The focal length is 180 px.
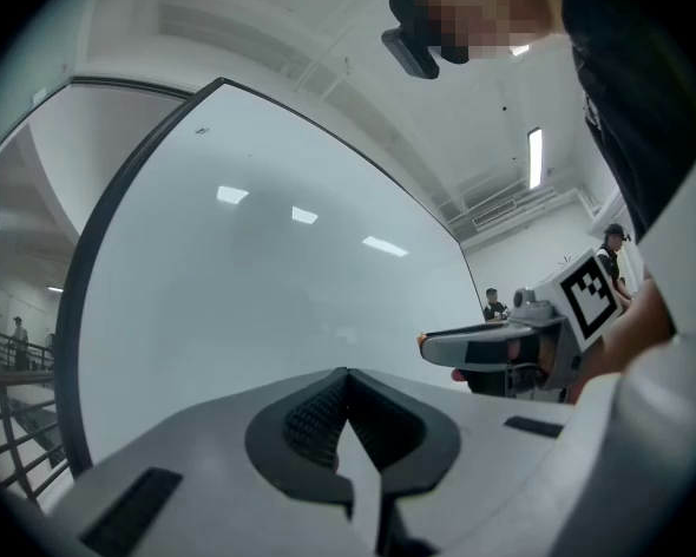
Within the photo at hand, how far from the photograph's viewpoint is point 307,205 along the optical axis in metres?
0.216

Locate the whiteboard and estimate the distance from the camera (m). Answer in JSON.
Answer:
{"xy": [264, 296], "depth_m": 0.144}

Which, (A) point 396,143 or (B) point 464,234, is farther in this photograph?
(B) point 464,234

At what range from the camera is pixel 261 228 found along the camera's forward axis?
163 millimetres

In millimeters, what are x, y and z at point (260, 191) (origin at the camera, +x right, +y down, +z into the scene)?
(-97, -97, 175)

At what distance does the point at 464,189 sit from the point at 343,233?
11.528 feet

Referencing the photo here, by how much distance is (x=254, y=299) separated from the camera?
0.137 meters

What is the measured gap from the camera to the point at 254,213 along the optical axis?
162 mm

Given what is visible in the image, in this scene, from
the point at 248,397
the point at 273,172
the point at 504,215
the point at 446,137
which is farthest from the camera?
the point at 504,215

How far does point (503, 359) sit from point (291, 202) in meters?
0.270

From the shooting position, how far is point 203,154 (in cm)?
13.8

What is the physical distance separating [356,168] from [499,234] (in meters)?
4.311

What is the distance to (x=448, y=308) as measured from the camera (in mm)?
439

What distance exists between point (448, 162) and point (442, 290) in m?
2.706

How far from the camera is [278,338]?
0.459 ft

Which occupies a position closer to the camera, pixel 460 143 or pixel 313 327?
pixel 313 327

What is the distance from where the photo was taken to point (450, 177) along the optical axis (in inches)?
94.39

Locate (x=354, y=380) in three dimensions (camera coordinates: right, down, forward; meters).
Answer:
(0.004, 0.058, 0.093)
